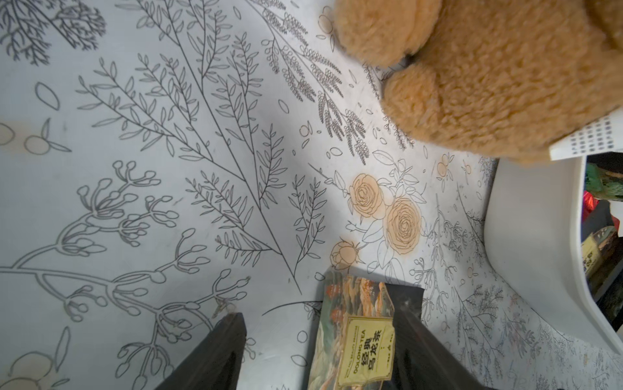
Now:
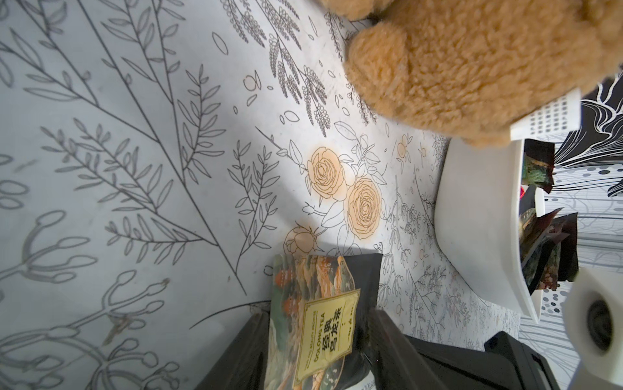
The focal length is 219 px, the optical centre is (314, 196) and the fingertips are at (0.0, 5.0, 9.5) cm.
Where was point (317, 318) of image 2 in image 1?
[358, 333]
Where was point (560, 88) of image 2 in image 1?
[599, 110]
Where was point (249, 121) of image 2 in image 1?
[304, 159]
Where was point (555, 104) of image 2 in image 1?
[598, 124]
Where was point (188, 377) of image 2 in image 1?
[261, 352]
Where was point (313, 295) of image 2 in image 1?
[356, 311]
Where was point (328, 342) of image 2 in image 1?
[367, 359]
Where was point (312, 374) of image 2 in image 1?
[351, 385]
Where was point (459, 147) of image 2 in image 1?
[507, 164]
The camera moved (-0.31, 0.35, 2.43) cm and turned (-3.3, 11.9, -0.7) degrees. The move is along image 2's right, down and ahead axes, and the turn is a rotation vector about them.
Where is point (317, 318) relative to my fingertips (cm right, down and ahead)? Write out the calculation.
Same point in image 1: (358, 333)
Lens distortion: small, but non-square pixels can throw off triangulation
Depth by eye ≈ 10.9 cm
Right of the camera ≈ 0.2 cm
Down from the camera ≈ 5.7 cm
Offset = (right, down, depth) - fingertips = (0.2, 5.7, 10.9) - (0.0, 5.0, 9.5) = (0.2, 0.7, 1.4) cm
Would closing now pinch that exact spot? maybe
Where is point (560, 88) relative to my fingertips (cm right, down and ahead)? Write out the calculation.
Same point in image 1: (599, 110)
Lens distortion: small
With the camera's turn undone = (599, 110) rotated by (3.3, -11.9, 0.7) degrees = (506, 117)
Shift in x = 506 - 560 = -54 px
Pixels from centre = 506 - 314 = 192 px
Depth = (focal length * move right - pixels from centre * move ahead) / shift = (219 * (-0.31) - 192 * 2.43) / (-54) = (-67.89 - 466.56) / (-54) = -534.45 / (-54) = 9.9 cm
Right of the camera ≈ 11.2 cm
Down from the camera ≈ -4.6 cm
Offset = (right, down, depth) - fingertips = (11.2, -4.6, 9.9) - (0.0, 5.0, 9.5) = (11.2, -9.6, 0.4) cm
Would closing now pinch that exact spot? no
